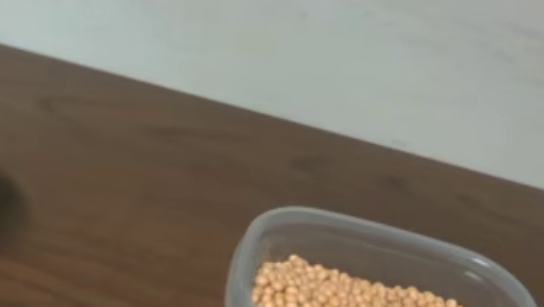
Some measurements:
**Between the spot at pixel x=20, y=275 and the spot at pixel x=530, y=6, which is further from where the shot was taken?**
spot at pixel x=530, y=6

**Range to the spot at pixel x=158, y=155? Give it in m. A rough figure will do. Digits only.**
0.49

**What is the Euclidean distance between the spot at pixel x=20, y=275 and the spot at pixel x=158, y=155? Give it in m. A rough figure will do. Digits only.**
0.18

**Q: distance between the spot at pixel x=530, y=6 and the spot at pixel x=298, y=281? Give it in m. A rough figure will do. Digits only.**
0.40

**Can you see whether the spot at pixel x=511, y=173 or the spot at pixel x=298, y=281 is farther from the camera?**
spot at pixel x=511, y=173

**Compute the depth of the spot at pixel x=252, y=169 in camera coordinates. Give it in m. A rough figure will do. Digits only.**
0.50

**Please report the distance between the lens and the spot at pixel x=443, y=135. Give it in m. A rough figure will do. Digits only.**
0.62

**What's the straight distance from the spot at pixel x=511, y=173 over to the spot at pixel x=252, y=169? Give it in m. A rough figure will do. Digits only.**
0.30

